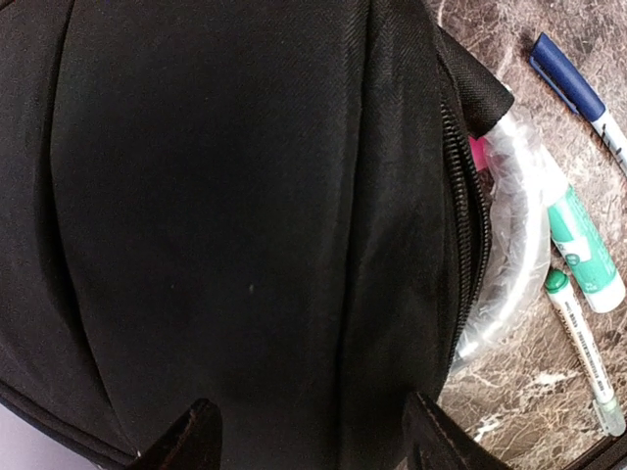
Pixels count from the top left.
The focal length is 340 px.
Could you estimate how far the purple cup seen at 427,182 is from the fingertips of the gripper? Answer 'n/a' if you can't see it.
n/a
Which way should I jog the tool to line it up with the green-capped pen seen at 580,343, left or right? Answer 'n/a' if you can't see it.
Right.
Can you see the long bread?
No
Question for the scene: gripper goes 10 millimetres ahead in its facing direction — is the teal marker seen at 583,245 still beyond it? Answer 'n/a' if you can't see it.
Yes
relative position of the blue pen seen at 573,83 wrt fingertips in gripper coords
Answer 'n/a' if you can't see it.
About 106 millimetres right, 104 millimetres up and 51 millimetres forward.
